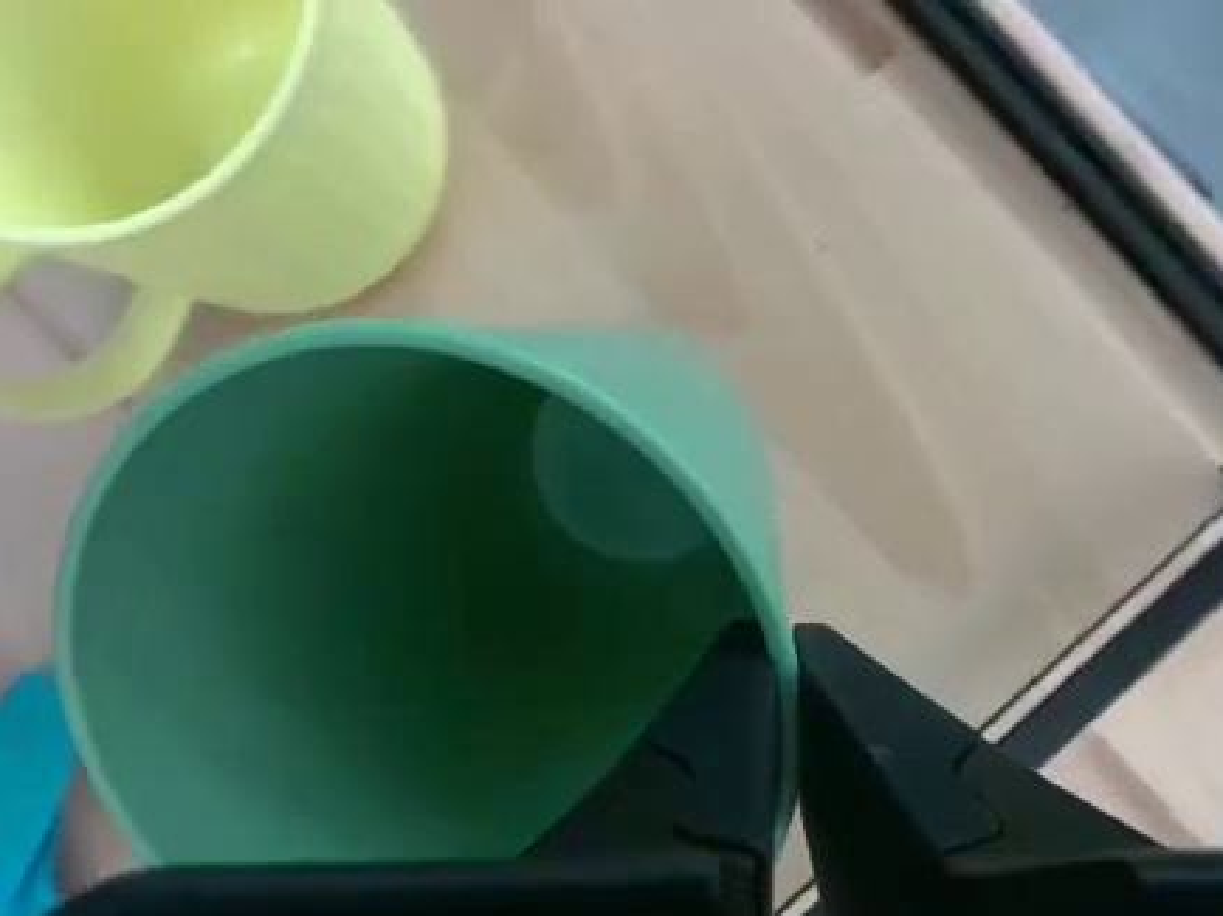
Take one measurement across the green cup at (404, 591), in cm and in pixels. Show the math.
True size ~ 8.1 cm
Edges: (57, 591), (779, 591)
Size in the image = 779 - 57 = 722 px
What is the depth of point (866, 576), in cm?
23.7
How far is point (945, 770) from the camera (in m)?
0.071
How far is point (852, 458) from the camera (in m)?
0.236
